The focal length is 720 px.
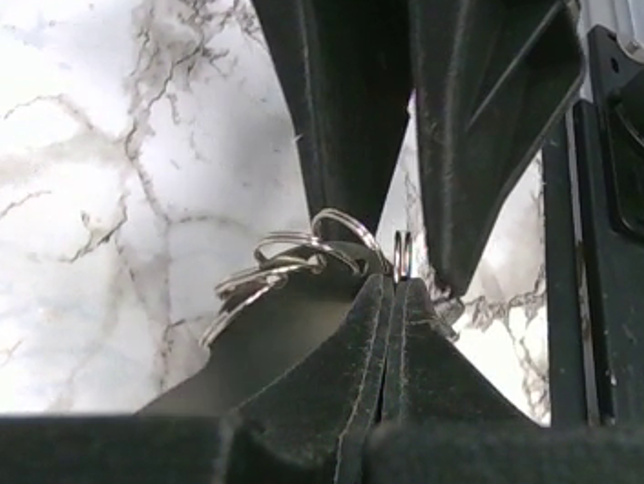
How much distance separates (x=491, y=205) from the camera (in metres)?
0.173

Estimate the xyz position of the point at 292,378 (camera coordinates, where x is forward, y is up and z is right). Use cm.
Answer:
(9.3, -1.7, -0.3)

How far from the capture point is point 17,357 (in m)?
0.226

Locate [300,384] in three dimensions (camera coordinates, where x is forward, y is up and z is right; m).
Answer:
(0.091, -0.018, -0.002)

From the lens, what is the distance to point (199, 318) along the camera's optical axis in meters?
0.256

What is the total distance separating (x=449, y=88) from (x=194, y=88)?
7.05 inches

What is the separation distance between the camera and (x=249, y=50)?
1.105 feet

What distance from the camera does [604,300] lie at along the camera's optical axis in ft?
1.168

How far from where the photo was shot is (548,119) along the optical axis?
0.599 ft

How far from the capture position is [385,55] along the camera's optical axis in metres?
0.197

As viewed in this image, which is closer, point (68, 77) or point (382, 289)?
point (382, 289)

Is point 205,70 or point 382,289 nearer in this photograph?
point 382,289

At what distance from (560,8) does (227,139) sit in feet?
0.535

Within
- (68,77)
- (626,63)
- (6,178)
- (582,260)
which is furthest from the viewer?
(626,63)

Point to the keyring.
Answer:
(294, 258)

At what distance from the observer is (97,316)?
242mm

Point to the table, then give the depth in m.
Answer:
[6,105], 0.268 m

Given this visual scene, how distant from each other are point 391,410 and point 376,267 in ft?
0.255
